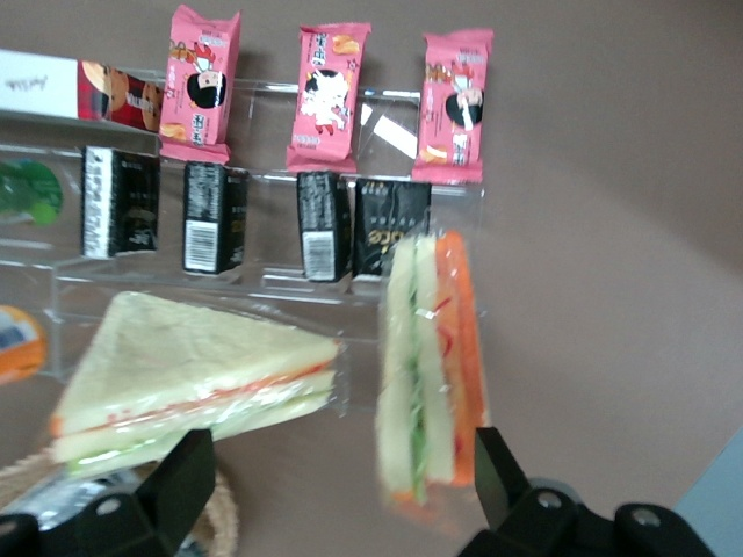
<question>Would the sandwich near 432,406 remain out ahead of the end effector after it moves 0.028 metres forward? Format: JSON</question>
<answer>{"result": true}</answer>
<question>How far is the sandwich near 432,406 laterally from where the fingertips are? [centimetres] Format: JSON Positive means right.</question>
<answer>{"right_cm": 3.6}</answer>
